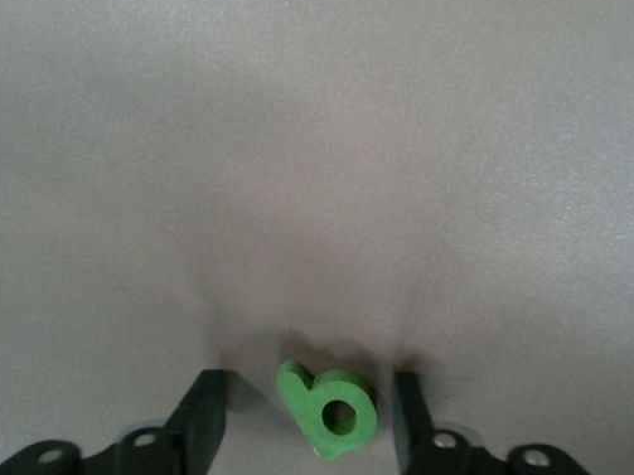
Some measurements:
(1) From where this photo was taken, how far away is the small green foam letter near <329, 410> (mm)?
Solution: 155 millimetres.
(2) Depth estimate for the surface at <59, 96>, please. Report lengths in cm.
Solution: 14.6 centimetres.
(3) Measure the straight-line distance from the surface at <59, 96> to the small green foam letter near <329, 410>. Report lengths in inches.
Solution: 4.9 inches.
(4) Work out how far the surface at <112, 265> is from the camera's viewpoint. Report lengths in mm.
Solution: 154 millimetres.
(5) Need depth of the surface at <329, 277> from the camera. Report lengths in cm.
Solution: 14.9 centimetres.
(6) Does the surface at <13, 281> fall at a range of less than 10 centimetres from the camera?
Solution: No.
